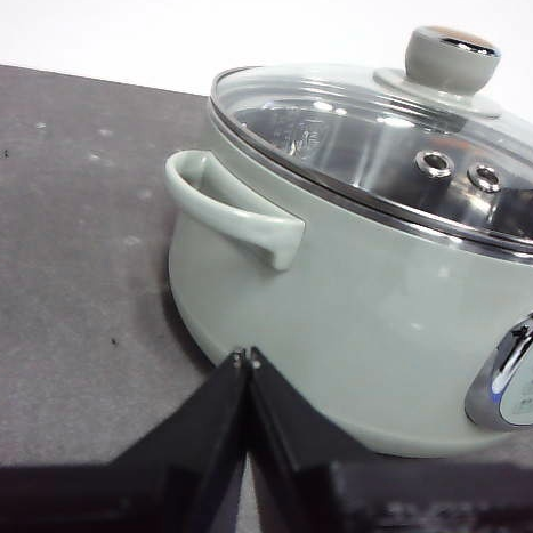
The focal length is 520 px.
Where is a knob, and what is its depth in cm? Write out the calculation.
Location: (446, 59)
Edge pixels: (406, 48), (492, 72)
Size in pixels = sqrt((492 - 406)**2 + (72 - 48)**2) = 89 px
Real size ~ 4.4 cm
Distance = focal length * real size / size in pixels = 520 * 4.4 / 89 = 25.7 cm
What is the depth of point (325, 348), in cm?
23.4
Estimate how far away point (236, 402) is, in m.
0.106
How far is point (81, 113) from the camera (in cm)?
59.4
